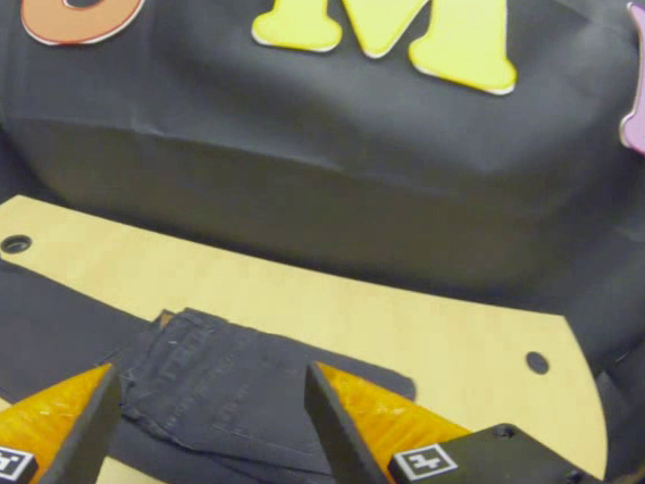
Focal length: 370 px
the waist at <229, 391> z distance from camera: 30.4 cm.
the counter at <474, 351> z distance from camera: 49.0 cm.
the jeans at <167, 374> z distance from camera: 29.9 cm.
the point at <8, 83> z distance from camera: 38.1 cm.
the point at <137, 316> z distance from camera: 38.8 cm.
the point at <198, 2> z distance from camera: 35.6 cm.
